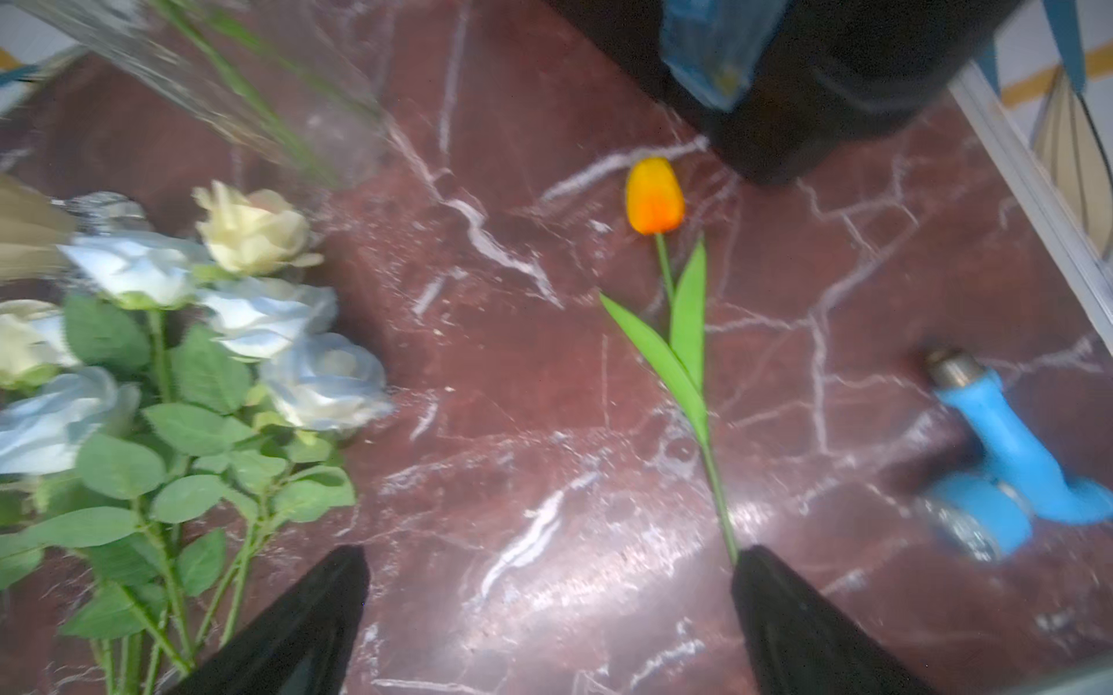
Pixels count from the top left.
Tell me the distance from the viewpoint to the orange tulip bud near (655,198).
The depth is 9.5in.
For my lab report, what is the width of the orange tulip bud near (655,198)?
Somewhere near 1.3in.
